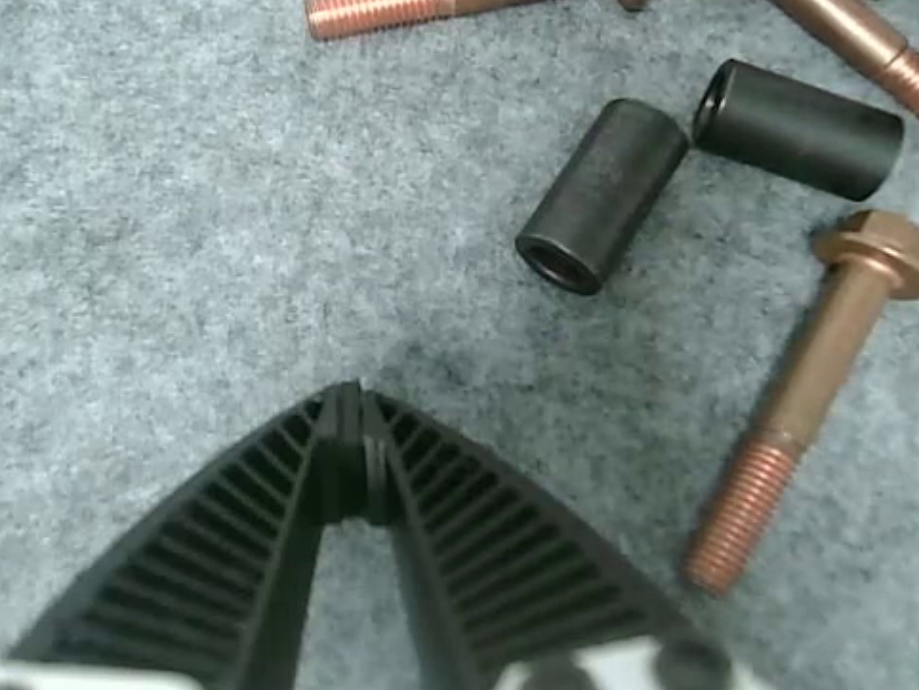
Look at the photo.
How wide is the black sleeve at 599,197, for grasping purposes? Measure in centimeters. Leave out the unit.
2
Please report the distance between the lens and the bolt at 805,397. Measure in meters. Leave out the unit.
0.15
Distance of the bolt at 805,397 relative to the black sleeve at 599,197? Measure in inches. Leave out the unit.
2
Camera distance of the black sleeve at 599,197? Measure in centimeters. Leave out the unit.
15
